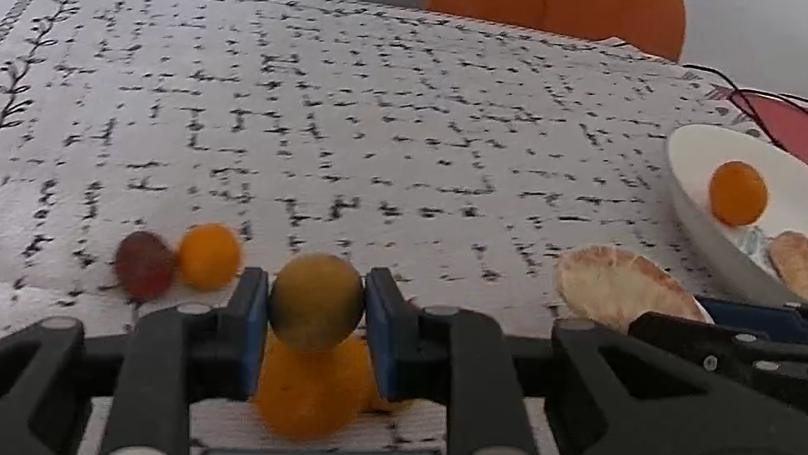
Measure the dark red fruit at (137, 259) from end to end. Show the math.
Physical span: about 2.5 cm
Endpoints: (122, 240), (165, 292)
Span in pixels = sqrt((165 - 122)^2 + (292 - 240)^2) = 67 px
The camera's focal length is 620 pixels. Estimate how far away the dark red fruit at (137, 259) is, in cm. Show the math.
Depth = focal length * physical span / span in pixels = 620 * 2.5 / 67 = 23.1 cm
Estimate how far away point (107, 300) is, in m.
0.216
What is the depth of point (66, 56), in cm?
37.1
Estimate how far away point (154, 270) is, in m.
0.217
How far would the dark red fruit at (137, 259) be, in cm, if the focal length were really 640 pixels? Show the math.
Depth = focal length * physical span / span in pixels = 640 * 2.5 / 67 = 23.9 cm
